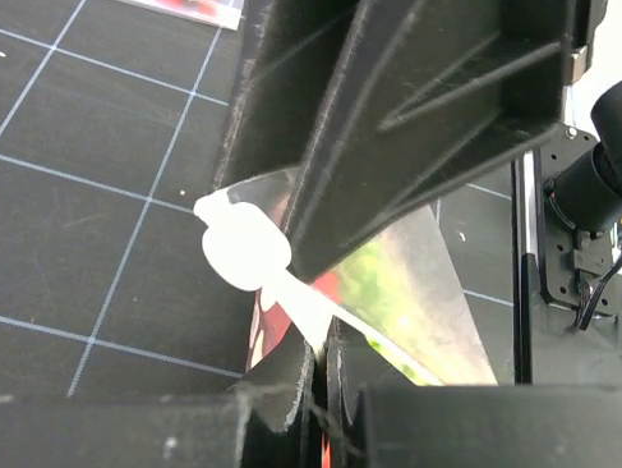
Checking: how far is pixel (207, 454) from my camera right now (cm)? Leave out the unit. 3.1
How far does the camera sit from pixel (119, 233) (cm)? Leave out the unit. 33.9
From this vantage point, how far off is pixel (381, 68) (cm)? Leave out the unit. 9.7
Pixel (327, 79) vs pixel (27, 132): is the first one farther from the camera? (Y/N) N
